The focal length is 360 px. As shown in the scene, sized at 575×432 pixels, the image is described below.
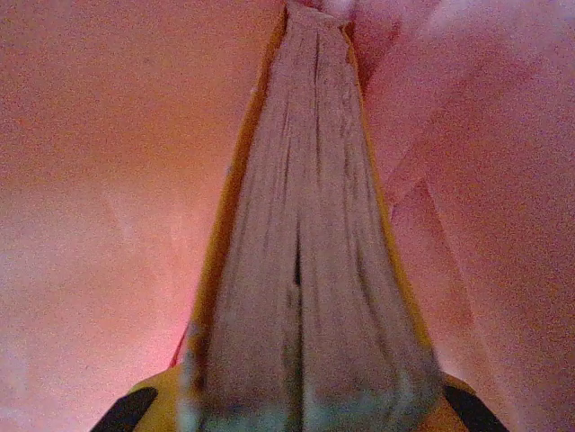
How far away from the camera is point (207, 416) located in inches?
2.28

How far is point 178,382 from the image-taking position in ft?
0.213

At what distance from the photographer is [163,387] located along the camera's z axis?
0.211ft

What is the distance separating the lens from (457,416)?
0.055 m

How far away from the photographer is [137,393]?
0.063 m

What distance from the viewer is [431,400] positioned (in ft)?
0.192

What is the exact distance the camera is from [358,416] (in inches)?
2.27
